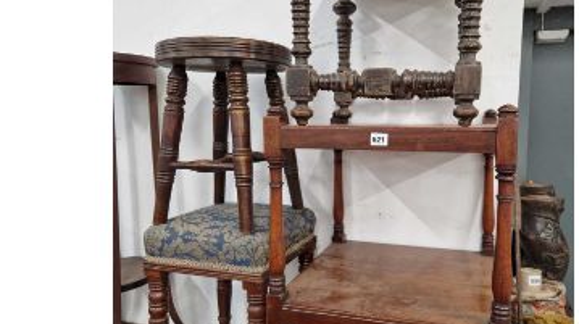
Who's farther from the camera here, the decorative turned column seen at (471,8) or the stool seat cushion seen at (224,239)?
the stool seat cushion
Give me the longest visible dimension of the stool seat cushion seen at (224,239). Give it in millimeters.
~404 mm
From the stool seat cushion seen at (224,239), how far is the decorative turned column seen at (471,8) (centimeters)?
~74.3 cm
